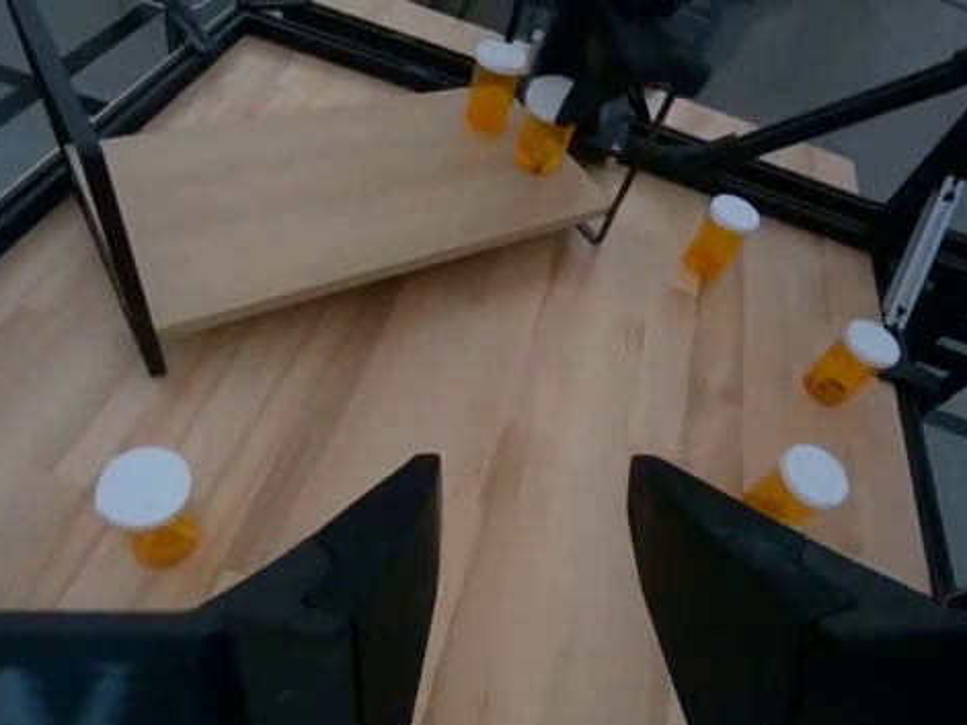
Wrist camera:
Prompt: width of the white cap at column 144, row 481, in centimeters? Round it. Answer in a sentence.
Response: A gripper closing on the white cap at column 144, row 481 needs an opening of about 4 centimeters.

